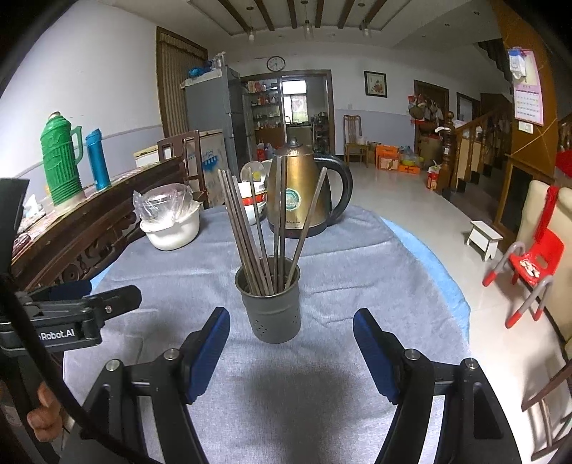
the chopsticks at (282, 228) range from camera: 0.284 m.
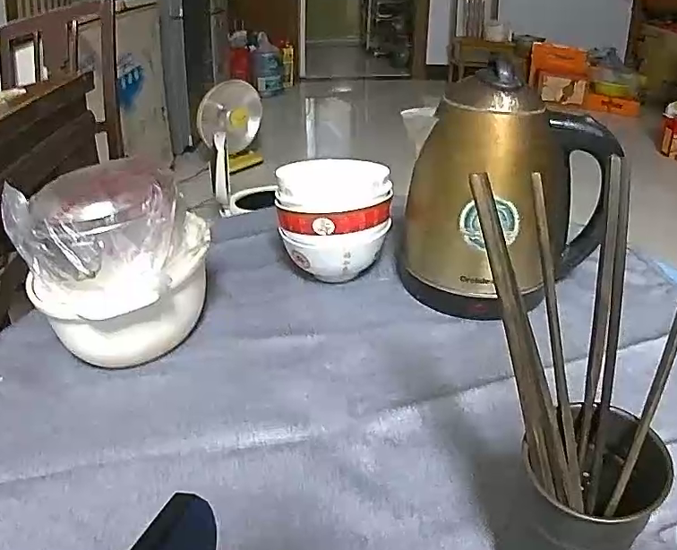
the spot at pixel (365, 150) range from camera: 2.860 m.
